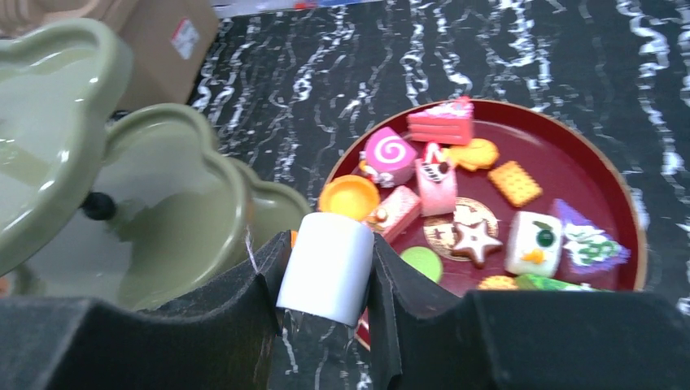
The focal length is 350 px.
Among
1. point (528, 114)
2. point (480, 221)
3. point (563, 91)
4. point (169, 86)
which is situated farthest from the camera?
point (169, 86)

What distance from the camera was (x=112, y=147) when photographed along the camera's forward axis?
0.35 m

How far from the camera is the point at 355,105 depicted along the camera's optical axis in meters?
0.48

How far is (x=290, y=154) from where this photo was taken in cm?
46.6

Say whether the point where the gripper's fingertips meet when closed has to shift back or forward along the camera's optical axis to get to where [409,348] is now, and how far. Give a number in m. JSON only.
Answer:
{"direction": "back", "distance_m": 0.091}

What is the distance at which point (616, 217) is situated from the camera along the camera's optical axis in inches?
12.97

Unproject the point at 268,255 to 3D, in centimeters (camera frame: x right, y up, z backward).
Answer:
(-2.5, -1.8, -11.4)

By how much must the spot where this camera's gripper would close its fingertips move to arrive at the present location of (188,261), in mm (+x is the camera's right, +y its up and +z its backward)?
(-114, -31, -122)

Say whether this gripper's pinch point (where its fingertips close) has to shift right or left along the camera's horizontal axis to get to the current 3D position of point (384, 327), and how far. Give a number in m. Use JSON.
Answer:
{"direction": "right", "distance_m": 0.017}

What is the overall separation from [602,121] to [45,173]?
1.608ft

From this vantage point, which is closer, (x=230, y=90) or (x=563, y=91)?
(x=563, y=91)

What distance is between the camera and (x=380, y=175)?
0.39 meters

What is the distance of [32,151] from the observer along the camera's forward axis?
7.74 inches

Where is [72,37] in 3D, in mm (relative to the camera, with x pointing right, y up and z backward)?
(-182, 107, -232)

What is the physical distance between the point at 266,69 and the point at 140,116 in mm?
247

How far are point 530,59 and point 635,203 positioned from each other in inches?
8.43

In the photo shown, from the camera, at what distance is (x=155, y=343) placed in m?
0.05

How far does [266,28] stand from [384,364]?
0.63 m

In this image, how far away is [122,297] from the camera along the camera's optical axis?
10.71 inches

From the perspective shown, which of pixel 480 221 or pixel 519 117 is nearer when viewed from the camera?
pixel 480 221

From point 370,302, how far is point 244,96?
19.21 inches

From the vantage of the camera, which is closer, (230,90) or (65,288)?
(65,288)

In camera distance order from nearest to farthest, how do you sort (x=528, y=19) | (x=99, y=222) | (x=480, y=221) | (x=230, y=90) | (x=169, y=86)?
(x=99, y=222) < (x=480, y=221) < (x=528, y=19) < (x=169, y=86) < (x=230, y=90)

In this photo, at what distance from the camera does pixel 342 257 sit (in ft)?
0.35

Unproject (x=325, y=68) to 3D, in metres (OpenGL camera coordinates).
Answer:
(-0.029, 0.193, -0.521)

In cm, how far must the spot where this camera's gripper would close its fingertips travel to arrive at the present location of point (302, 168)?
31.1

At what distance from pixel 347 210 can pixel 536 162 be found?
211 millimetres
